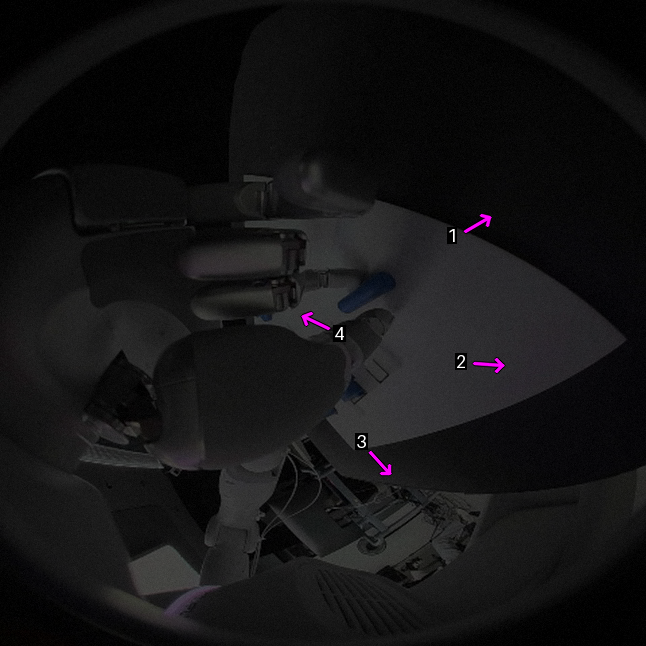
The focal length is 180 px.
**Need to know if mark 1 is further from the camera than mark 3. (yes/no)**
no

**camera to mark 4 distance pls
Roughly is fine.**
roughly 25 cm

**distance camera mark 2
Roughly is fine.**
roughly 9 cm

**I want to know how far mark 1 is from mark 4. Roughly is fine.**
roughly 21 cm

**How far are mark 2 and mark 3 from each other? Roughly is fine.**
roughly 31 cm

